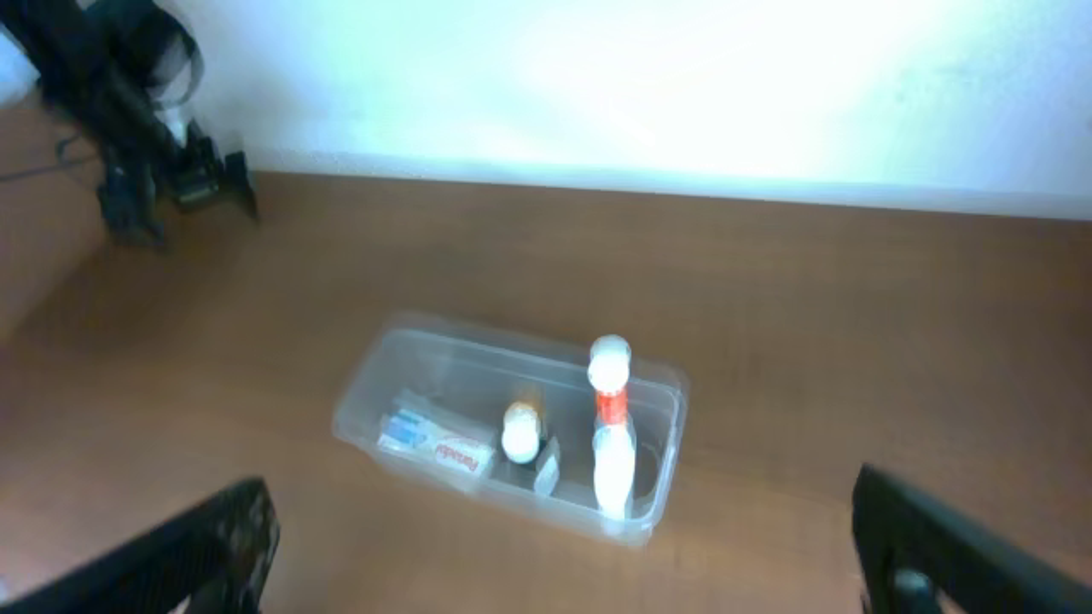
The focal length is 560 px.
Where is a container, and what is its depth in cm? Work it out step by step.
Location: (441, 360)
Endpoints: (360, 366), (674, 464)
Size in pixels = √((674 − 360)² + (464 − 366)²) = 329 px
Real size ≈ 32.4 cm
Distance from the camera = focal length × real size / size in pixels = 560 × 32.4 / 329 = 55.1 cm
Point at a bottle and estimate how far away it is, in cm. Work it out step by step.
Location: (608, 367)
Endpoints: (609, 336), (617, 518)
Size in pixels = √((617 − 609)² + (518 − 336)²) = 182 px
Real size ≈ 15.2 cm
Distance from the camera = focal length × real size / size in pixels = 560 × 15.2 / 182 = 46.8 cm
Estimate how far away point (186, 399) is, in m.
0.708
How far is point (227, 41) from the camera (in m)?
0.805
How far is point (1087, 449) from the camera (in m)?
0.502
